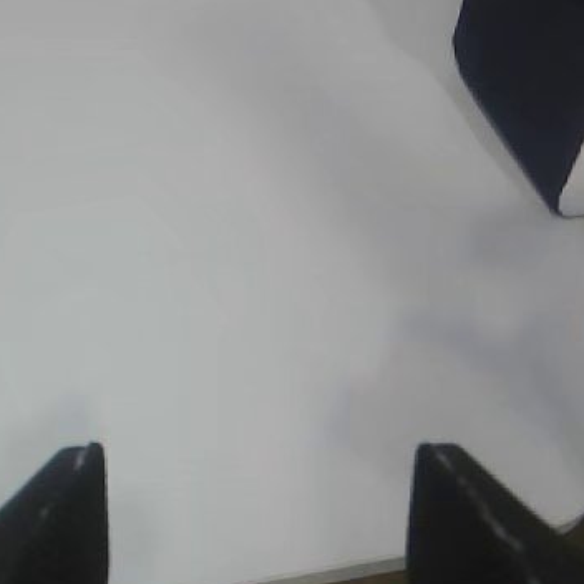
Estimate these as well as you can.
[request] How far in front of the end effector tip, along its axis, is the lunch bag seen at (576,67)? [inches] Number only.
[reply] 11.7
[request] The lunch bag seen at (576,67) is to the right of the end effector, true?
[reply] yep
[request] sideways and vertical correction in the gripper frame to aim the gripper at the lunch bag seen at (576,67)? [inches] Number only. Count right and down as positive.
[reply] (5.9, -1.4)
